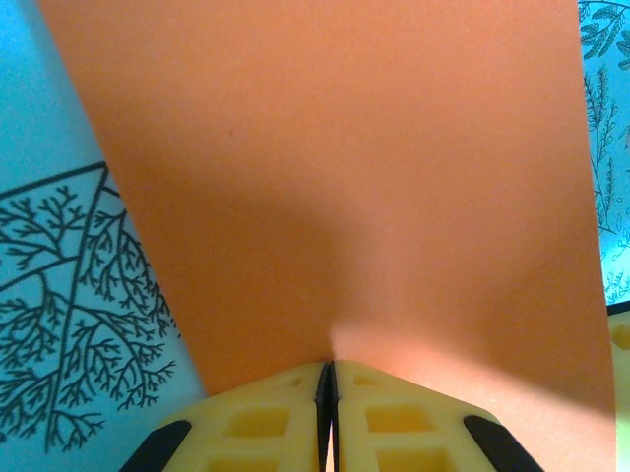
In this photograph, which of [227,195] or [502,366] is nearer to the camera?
[227,195]

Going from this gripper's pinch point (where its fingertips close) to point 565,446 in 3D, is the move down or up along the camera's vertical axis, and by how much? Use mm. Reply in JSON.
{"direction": "down", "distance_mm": 27}

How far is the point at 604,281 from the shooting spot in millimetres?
184

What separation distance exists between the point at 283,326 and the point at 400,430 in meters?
0.029

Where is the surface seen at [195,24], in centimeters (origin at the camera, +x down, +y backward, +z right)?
(-3.1, -5.6, -1.8)

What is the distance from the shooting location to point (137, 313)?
2.52 inches

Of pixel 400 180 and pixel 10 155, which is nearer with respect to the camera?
pixel 10 155

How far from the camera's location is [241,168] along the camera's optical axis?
6.5cm

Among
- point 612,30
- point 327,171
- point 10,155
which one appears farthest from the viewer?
point 612,30

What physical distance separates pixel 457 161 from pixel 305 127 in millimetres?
37

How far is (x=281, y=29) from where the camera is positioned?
0.062 meters

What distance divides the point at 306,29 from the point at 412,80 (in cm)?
2.4

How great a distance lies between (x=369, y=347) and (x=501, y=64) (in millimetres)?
69

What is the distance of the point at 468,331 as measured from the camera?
10.0 cm

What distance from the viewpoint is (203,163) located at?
6.2 cm

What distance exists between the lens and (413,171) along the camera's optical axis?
82mm

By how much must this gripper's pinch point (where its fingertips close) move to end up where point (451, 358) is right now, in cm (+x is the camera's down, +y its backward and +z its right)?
(-0.2, -0.7, 3.3)

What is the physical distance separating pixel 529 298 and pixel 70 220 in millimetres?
108

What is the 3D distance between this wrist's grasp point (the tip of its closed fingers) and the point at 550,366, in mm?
66

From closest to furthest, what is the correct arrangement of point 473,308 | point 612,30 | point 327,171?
point 327,171 < point 473,308 < point 612,30

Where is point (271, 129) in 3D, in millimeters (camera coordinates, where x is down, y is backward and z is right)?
(-19, -66, -8)

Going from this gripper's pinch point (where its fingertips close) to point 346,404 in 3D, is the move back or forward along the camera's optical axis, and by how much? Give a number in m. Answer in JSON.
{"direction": "back", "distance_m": 0.026}

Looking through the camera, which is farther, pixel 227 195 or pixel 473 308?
pixel 473 308

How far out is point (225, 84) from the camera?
2.38 inches

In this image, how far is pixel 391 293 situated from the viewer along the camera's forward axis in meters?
0.088

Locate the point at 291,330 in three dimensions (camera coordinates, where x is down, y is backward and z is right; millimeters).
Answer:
(20, -80, -6)

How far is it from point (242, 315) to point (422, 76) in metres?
0.059
